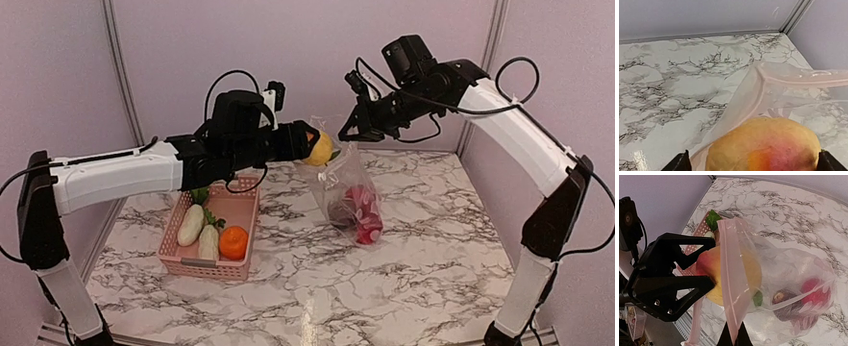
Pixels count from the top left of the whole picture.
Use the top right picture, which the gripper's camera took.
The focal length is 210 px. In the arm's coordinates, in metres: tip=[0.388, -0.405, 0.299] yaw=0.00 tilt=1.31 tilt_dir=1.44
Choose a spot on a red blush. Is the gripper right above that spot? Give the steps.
Red blush: at (763, 160)
Spot straight below the gripper: (753, 164)
Offset right in the picture ≈ -0.005 m, after correcting for the viewing angle (in raw pixels, the point is right of the landing spot)
Offset up in the picture ≈ -0.005 m
Picture right, in the arm's axes = (cos(yaw), sin(yaw)) = (cos(0.00), sin(0.00)) = (1.000, 0.000)
Picture up, in the arm's axes = (-sin(yaw), cos(yaw)) = (0.000, 1.000)
Move = offset right × picture right + offset up × picture up = -0.005 × (1.000, 0.000) + (-0.005) × (0.000, 1.000) = (-0.005, -0.005) m
New position = tip + move = (0.388, -0.405) + (-0.005, -0.005) = (0.383, -0.410) m
Distance to move = √((-0.005)² + (-0.005)²) = 0.007 m
Lined up (within 0.02 m)? 0.007 < 0.02, so yes
